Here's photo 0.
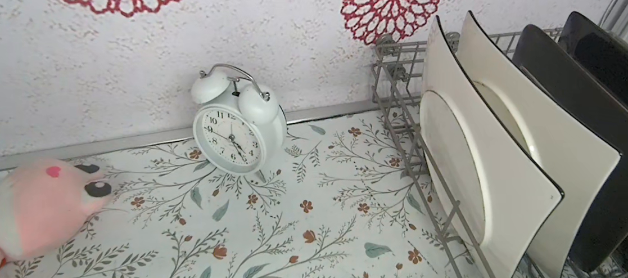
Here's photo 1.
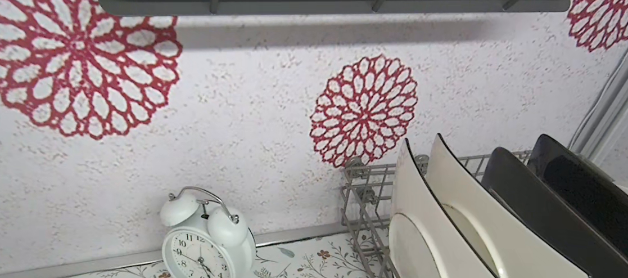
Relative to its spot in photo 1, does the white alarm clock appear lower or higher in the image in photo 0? higher
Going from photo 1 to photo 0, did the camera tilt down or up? down
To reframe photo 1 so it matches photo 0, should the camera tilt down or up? down
